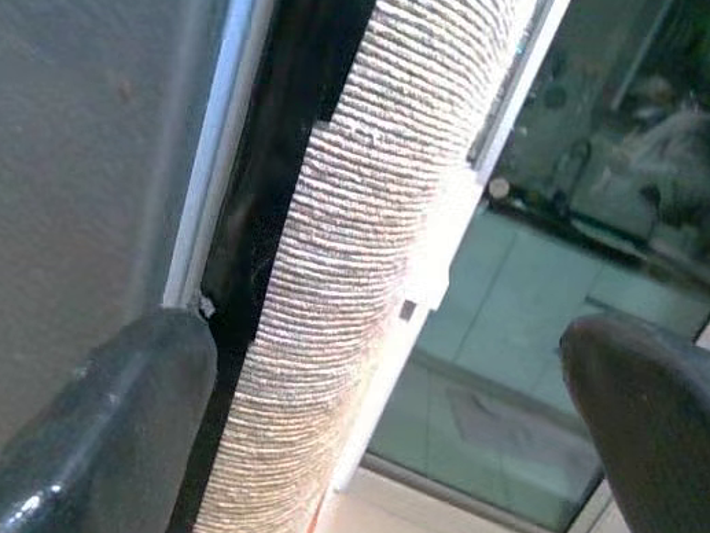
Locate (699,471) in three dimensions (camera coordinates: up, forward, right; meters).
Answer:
(-0.024, 0.064, 0.040)

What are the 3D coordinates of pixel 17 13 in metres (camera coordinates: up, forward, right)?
(0.044, 0.097, -0.059)

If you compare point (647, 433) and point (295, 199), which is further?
point (295, 199)

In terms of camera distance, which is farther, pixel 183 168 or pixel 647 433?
pixel 183 168

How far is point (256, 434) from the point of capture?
123 mm

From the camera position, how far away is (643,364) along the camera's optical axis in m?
0.076

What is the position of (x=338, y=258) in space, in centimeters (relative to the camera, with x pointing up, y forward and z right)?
(0.2, 11.3, -0.3)

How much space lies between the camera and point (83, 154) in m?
0.106

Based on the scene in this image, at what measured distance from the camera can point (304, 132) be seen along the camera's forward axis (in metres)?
0.103

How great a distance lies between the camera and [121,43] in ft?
0.325

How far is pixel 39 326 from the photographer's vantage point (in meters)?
0.118

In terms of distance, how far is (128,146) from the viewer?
0.346 ft

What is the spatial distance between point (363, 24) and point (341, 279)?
0.049 metres

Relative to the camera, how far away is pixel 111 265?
113 mm

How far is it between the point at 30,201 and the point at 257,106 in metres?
0.050

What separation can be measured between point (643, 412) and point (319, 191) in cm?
6.6

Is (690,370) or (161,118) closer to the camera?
(690,370)

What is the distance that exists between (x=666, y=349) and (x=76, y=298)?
10.9 centimetres

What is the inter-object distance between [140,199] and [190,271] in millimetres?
17

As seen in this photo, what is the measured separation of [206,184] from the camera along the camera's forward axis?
0.107 m

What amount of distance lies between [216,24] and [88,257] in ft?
0.174
